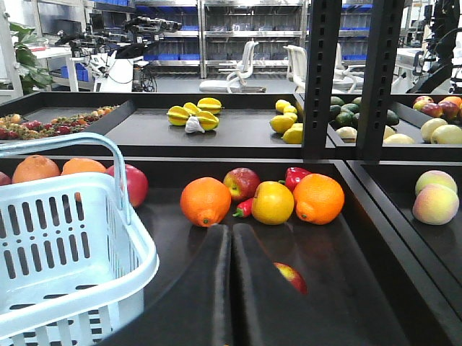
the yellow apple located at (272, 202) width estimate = 2.8 in
